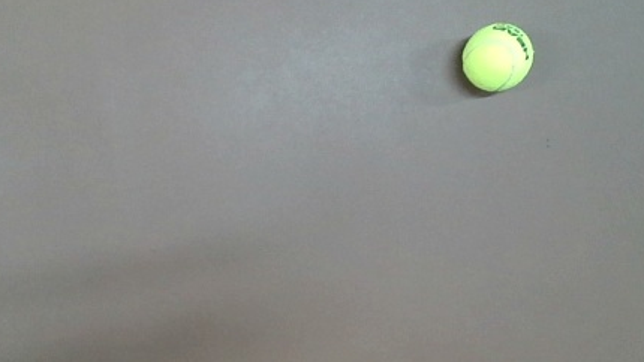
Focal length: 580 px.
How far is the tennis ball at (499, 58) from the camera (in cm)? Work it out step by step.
Real size ≈ 6.5 cm
Endpoints: (474, 34), (520, 79)
Size in the image = √((520 − 474)² + (79 − 34)²) = 64 px
Distance from the camera = focal length × real size / size in the image = 580 × 6.5 / 64 = 58.9 cm
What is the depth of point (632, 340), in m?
0.662
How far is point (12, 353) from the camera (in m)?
0.665
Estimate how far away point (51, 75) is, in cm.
62.1
